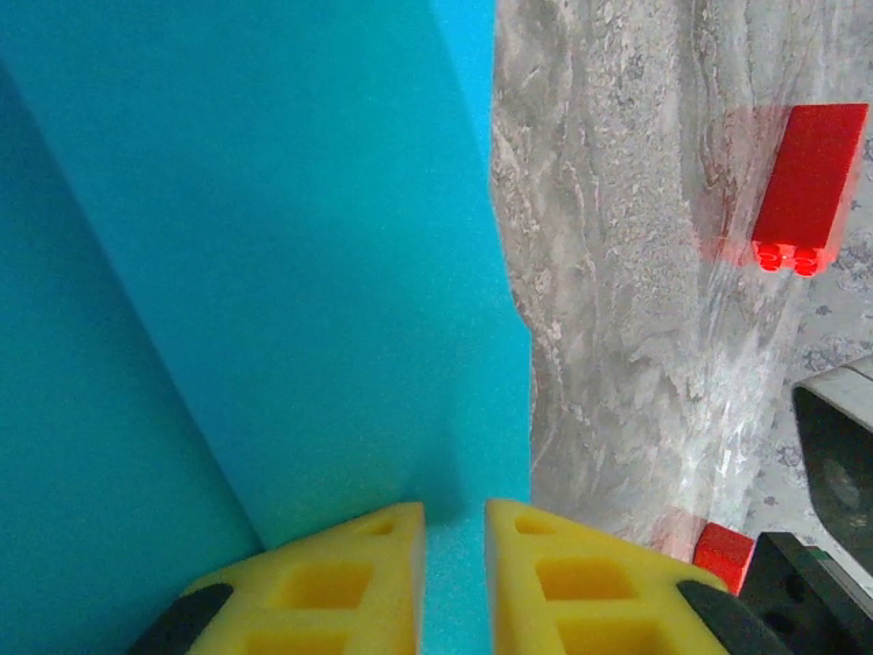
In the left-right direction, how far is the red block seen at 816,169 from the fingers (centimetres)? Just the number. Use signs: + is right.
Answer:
18.1
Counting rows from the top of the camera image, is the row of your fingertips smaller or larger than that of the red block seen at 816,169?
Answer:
larger
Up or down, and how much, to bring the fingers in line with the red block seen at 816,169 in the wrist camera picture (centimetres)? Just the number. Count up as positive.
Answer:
3.0
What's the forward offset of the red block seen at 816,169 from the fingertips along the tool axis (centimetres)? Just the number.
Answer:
20.3
